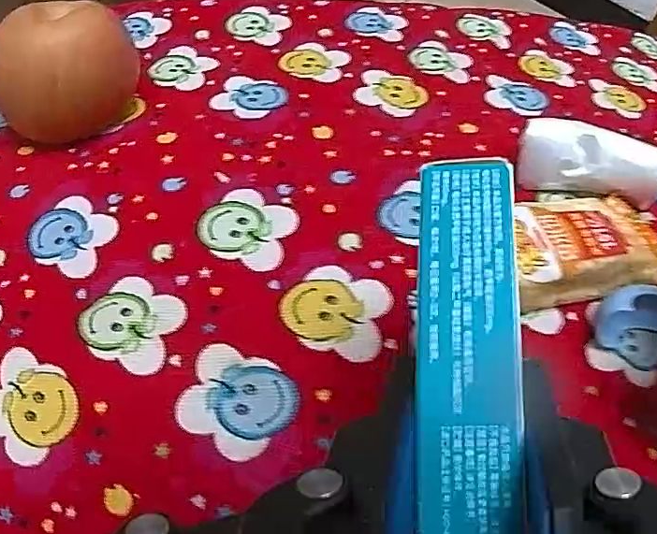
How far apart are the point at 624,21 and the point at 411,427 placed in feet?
5.841

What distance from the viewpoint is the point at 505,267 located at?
4.11 inches

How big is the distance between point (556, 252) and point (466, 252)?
0.106 meters

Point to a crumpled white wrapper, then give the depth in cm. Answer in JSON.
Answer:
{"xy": [591, 160], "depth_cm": 23.2}

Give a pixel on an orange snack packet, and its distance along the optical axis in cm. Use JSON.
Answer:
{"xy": [591, 249], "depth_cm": 19.9}

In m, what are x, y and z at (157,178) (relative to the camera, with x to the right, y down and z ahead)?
(-0.075, -0.036, 0.238)

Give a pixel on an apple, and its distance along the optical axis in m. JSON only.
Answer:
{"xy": [63, 71], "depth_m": 0.222}

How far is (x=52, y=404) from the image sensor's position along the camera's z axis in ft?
0.563

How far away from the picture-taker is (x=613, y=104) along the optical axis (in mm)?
305

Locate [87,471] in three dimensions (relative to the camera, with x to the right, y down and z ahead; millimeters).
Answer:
(-78, 62, 160)

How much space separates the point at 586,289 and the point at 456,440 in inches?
5.28

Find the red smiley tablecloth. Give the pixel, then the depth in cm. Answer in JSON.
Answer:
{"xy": [109, 319], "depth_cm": 19.3}

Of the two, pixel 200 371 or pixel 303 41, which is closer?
pixel 200 371

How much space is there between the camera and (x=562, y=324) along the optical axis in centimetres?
20.3

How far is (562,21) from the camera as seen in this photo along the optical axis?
36.5cm

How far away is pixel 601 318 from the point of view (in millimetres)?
190

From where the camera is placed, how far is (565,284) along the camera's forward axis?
0.646 ft

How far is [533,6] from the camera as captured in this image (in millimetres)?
1611

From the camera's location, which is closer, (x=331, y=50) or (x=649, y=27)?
(x=331, y=50)

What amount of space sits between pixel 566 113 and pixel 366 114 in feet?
0.379

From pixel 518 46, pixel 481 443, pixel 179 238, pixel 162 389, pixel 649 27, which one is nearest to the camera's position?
pixel 481 443

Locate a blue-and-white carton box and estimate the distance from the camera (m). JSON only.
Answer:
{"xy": [467, 375], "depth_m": 0.099}
